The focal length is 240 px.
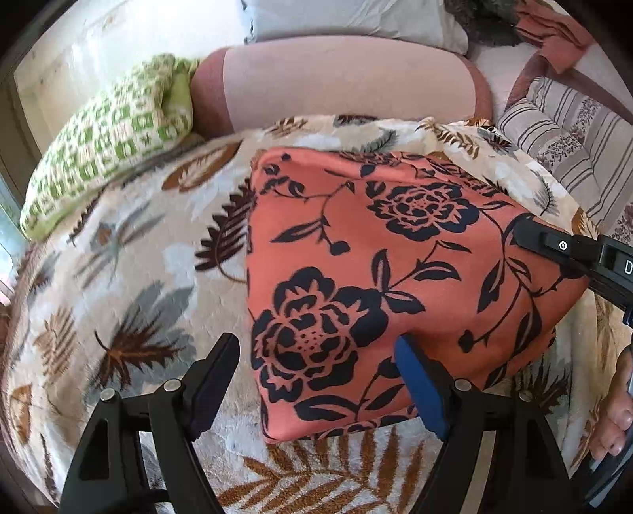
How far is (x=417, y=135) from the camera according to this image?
354 millimetres

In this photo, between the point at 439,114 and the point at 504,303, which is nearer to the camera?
the point at 504,303

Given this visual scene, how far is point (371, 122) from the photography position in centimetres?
40.9

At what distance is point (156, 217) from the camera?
0.28 metres

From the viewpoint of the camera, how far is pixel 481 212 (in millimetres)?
129

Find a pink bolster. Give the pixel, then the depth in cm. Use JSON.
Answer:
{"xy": [340, 82], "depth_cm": 40.3}

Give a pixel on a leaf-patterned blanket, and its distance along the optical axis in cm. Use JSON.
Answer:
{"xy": [130, 284], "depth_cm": 22.0}

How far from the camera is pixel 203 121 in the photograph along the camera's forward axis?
426 mm

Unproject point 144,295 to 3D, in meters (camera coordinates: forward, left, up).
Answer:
(0.212, 0.183, -0.025)

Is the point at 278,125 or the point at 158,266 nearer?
the point at 158,266

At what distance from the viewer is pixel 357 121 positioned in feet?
1.39

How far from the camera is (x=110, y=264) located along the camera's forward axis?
0.782 feet

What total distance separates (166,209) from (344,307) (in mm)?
304

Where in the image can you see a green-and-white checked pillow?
(106, 154)

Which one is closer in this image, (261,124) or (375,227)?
(375,227)

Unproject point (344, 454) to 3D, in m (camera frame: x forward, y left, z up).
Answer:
(0.128, -0.019, -0.122)

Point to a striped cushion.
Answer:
(573, 135)

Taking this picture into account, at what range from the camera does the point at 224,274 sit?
0.22 metres

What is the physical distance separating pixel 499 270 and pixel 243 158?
0.37m

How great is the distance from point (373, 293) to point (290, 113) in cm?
47.9

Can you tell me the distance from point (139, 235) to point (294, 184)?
9.37 inches
